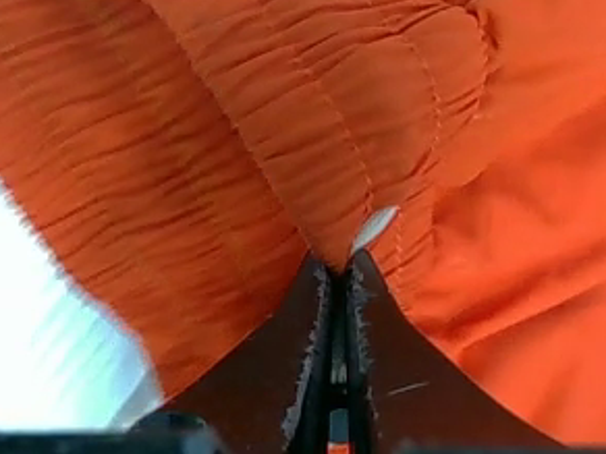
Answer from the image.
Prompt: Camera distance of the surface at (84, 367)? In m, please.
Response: 0.227 m

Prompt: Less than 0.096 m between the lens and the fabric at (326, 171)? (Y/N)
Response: N

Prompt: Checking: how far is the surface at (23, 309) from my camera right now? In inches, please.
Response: 8.9 in

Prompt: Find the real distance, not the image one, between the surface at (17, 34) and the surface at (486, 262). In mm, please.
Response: 133 mm

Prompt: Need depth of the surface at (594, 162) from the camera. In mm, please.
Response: 228 mm

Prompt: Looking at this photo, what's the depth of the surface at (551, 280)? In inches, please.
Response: 8.9 in

